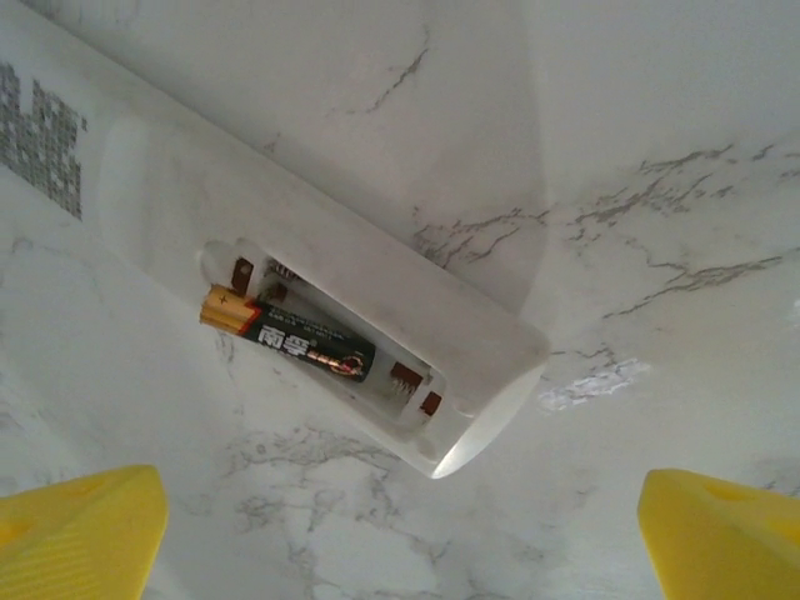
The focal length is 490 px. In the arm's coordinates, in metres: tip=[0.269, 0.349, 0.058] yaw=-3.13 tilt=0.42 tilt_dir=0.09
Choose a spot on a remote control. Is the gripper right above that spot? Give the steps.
Remote control: at (314, 288)
Going straight down, the gripper lands at: (443, 423)
Gap right in the picture ≈ -0.038 m
Gap up in the picture ≈ 0.023 m
Picture right, in the arm's axes = (cos(yaw), sin(yaw)) = (cos(-3.13), sin(-3.13)) = (-1.000, -0.012)
Picture up, in the arm's axes = (-sin(yaw), cos(yaw)) = (0.012, -1.000)
Move = gap right × picture right + gap up × picture up = -0.038 × (-1.000, -0.012) + 0.023 × (0.012, -1.000) = (0.038, -0.023) m
Target = tip + move = (0.269, 0.349) + (0.038, -0.023) = (0.307, 0.326) m
Distance to move = √(0.038² + (-0.023)²) = 0.044 m
Lined up (within 0.02 m)? 0.044 ≥ 0.02, so no
